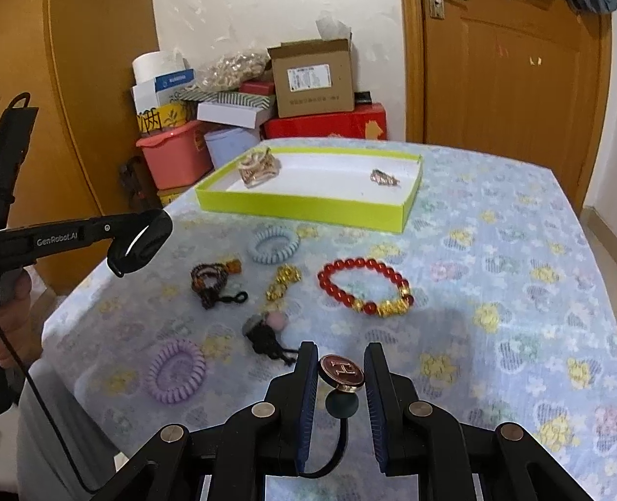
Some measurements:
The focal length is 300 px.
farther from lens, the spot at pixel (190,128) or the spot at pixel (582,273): spot at pixel (190,128)
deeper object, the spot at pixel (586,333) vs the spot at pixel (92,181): spot at pixel (92,181)
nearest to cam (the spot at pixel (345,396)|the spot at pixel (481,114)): spot at pixel (345,396)
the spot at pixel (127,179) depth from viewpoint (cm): 85.6
